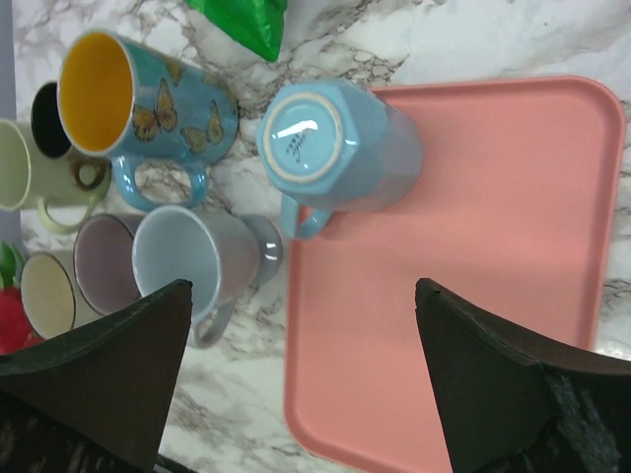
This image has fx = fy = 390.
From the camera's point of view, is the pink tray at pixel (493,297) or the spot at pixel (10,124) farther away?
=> I think the spot at pixel (10,124).
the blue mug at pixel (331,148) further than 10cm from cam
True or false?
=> True.
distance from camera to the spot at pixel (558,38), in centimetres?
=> The camera is 24.3cm from the spot at pixel (558,38).
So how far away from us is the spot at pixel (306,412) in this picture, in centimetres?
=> 34.9cm.
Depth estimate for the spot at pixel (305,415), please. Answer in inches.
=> About 13.8in from the camera.
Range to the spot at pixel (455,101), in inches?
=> Maybe 10.7in.
